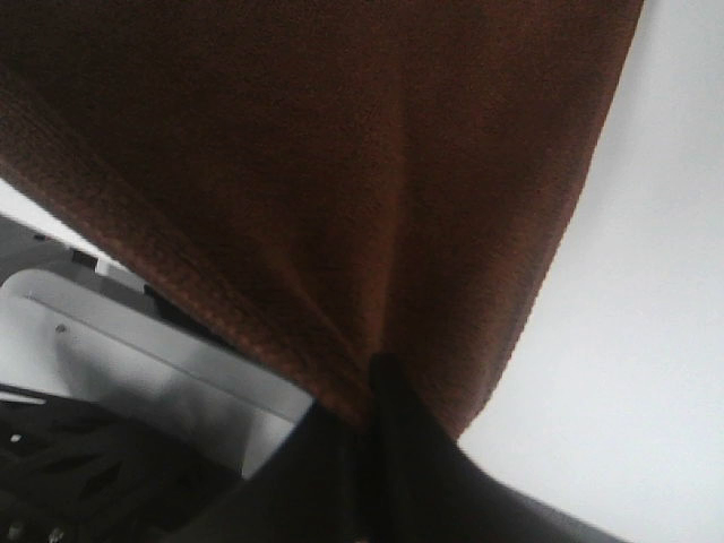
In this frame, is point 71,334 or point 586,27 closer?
point 586,27

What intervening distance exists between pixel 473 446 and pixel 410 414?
0.268 m

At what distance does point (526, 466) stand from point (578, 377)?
2.55 inches

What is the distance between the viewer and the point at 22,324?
24.13 inches

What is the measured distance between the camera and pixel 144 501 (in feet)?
1.534

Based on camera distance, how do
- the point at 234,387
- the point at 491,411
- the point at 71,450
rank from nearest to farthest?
1. the point at 491,411
2. the point at 71,450
3. the point at 234,387

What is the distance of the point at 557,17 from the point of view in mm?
267

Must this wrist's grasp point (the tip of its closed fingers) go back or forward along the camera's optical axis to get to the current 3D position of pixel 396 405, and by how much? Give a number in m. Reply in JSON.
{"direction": "back", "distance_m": 0.026}

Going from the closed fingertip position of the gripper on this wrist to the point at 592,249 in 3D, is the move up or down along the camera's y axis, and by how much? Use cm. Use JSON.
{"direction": "up", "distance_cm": 3.3}

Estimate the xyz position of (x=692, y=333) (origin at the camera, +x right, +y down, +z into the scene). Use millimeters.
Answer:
(171, 42, 297)

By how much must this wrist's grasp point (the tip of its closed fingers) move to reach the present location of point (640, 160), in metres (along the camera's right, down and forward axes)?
(0.136, -0.076, 0.159)

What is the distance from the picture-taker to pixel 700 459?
31.3 centimetres

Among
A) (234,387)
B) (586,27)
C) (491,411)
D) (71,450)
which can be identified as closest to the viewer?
(586,27)

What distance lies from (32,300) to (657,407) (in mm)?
586

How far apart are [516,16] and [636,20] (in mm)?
55

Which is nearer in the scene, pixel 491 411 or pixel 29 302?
pixel 491 411

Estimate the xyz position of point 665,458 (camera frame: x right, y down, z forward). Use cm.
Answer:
(16.8, 11.5, 31.7)

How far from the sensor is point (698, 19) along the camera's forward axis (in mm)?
261

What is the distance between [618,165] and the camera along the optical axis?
0.926 ft

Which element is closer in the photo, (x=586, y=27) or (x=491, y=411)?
(x=586, y=27)

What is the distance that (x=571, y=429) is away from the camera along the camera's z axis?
0.323 meters

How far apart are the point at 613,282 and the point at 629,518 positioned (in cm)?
14.5

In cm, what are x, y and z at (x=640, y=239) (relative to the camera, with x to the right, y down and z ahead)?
(14.1, -0.6, 28.9)

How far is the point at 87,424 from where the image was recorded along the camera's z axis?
0.548 m

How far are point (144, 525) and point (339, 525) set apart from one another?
0.455m

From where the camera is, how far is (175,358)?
0.588 meters

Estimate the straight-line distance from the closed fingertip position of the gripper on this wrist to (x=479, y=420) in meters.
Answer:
0.233
